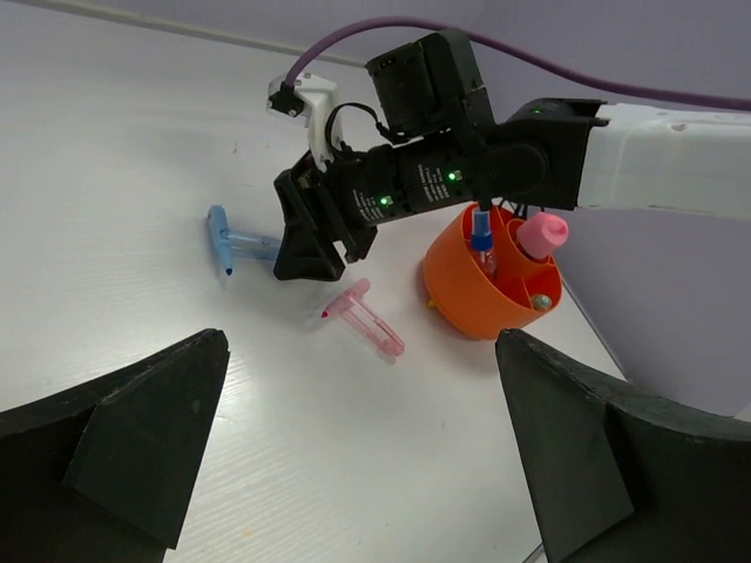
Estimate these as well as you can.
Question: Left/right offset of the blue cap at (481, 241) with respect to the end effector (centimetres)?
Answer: From here, 10.9cm to the right.

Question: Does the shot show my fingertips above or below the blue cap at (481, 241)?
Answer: In the shot, the fingertips are below the blue cap at (481, 241).

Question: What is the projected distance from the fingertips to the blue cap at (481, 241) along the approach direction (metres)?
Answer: Around 0.242m forward.

